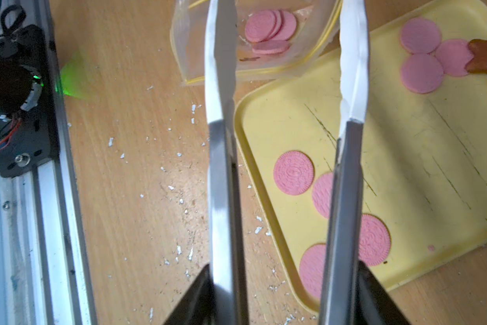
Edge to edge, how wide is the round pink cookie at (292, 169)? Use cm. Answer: Approximately 4.2cm.
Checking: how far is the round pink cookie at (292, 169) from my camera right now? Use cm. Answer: Looks like 27.7cm.
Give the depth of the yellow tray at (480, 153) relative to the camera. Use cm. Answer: Roughly 25.7cm from the viewpoint.
